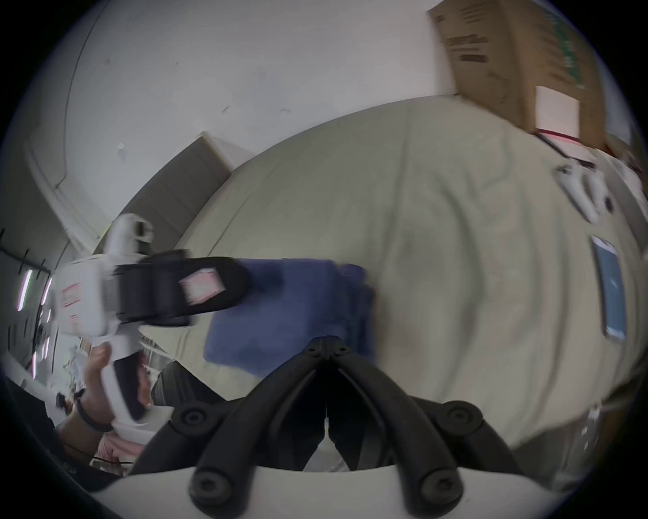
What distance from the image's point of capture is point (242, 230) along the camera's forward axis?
0.468 meters

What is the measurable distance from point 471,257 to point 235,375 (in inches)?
13.47

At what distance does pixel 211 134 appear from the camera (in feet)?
3.268

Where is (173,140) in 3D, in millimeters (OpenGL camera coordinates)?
(-1188, 942, -1000)

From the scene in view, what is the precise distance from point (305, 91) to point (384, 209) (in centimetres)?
96.7

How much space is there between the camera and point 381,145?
42.9 cm

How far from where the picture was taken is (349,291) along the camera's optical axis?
0.193 metres

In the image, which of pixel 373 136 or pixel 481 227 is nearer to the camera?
pixel 481 227

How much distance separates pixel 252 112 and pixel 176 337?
1195 millimetres

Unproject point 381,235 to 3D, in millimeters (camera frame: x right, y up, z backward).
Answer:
(79, 33, -255)

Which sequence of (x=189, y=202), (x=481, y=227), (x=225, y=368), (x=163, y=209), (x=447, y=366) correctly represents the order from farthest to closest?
(x=189, y=202)
(x=163, y=209)
(x=225, y=368)
(x=481, y=227)
(x=447, y=366)

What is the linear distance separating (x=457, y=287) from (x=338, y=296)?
12.7cm

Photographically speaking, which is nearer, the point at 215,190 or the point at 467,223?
the point at 467,223

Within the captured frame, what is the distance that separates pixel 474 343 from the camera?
0.130 meters

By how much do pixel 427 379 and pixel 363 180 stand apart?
348mm

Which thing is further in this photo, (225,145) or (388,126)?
(225,145)

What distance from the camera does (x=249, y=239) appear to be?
1.373 feet

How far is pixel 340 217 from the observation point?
317 millimetres

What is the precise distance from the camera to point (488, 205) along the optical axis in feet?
0.654

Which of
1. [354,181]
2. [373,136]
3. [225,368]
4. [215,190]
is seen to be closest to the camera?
[225,368]

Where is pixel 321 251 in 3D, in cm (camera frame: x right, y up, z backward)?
(-0.4, 1.3, -28.9)

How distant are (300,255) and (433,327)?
217 mm

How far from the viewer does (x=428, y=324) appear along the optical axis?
16.4cm
